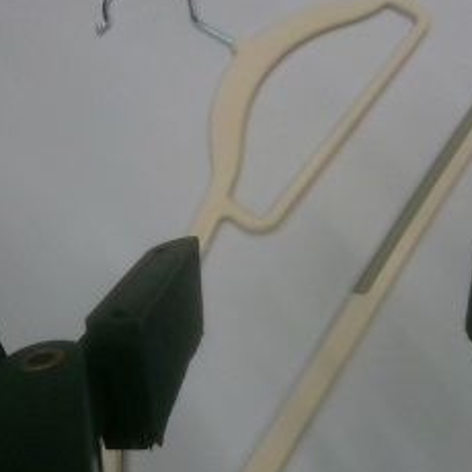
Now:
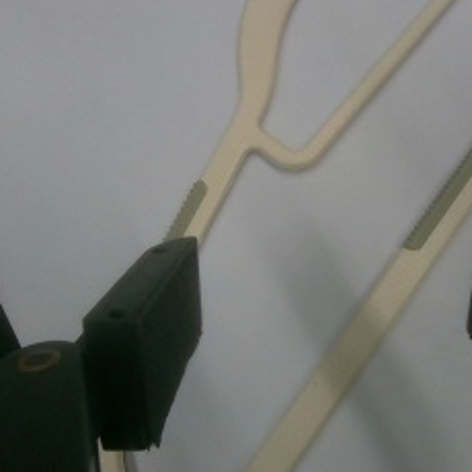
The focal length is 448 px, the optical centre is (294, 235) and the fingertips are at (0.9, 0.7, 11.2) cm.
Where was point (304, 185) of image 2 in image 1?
[270, 244]
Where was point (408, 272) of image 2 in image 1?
[358, 313]
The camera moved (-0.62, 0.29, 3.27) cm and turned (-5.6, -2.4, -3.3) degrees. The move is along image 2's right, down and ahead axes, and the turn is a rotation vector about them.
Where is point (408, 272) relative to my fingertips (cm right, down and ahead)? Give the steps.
In image 1: (358, 313)
Lens distortion: small
Corrected for the turn = (358, 313) rotated by (5.6, 2.4, 3.3) degrees = (373, 273)
Shift in x = 373 − 408 = -35 px
Pixels from centre = 373 − 294 = 79 px
Depth = (focal length × move right − pixels from centre × move ahead) ÷ shift = (448 × (-0.62) − 79 × 3.27) ÷ (-35) = (-277.76 − 258.33) ÷ (-35) = -536.09 ÷ (-35) = 15.3 cm
Right of the camera = (x − centre x) × depth ÷ focal length = (408 − 294) × 15.3 ÷ 448 = 3.9 cm
Down from the camera = (y − centre y) × depth ÷ focal length = (272 − 235) × 15.3 ÷ 448 = 1.3 cm
Offset = (right, down, depth) − fingertips = (3.9, 1.3, 15.3) − (0.9, 0.7, 11.2) = (3.0, 0.6, 4.1) cm
Would the fingertips close on that exact spot? no
